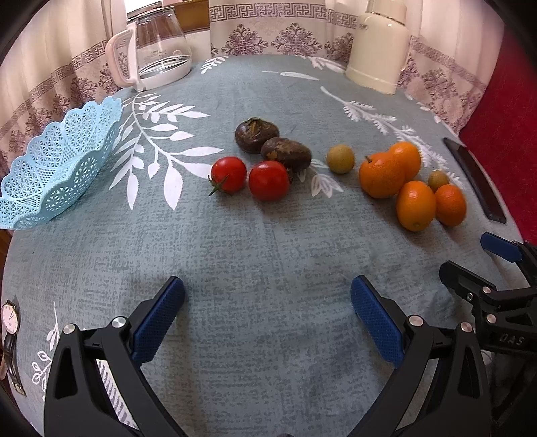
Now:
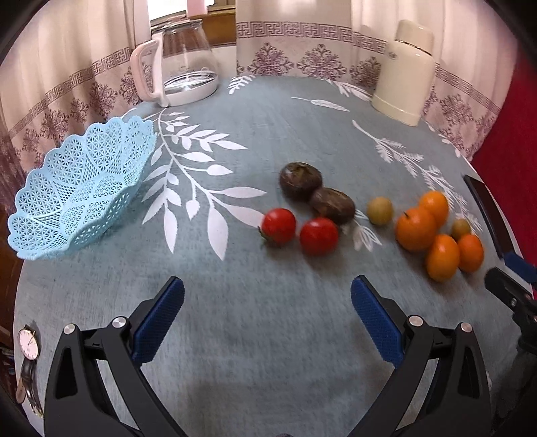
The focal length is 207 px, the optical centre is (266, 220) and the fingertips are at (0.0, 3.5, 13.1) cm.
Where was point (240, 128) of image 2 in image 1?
[207, 100]
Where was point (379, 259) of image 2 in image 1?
[341, 206]
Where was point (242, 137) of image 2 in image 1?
[207, 107]
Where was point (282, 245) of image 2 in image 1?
[232, 192]
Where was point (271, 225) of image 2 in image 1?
[219, 172]
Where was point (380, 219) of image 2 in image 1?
[339, 165]
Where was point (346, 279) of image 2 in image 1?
[301, 224]
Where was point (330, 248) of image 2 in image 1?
[282, 193]
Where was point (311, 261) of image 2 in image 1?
[262, 206]
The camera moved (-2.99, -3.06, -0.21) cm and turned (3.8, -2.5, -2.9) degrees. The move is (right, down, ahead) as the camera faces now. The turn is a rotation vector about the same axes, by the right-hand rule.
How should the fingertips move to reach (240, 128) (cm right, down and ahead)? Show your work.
Same point in image 1: (207, 100)
Lens distortion: too large to triangulate
Depth ≈ 27.0 cm
Right of the camera ≈ -3.6 cm
Down from the camera ≈ -12.9 cm
Offset = (right, down, depth) - fingertips = (-3.6, -12.9, 27.0) - (0.0, 3.5, 13.1) = (-3.6, -16.4, 13.9) cm
Between the fingers? no
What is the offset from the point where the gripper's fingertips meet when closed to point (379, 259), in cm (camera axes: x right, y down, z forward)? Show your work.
Same point in image 1: (341, 206)
Lens distortion: too large to triangulate
Depth ≈ 15.1 cm
Right of the camera ≈ 9.3 cm
Down from the camera ≈ 3.2 cm
Offset = (right, down, depth) - fingertips = (9.3, 3.2, 15.1) - (0.0, 3.5, 13.1) = (9.3, -0.3, 2.0) cm
Between the fingers? no
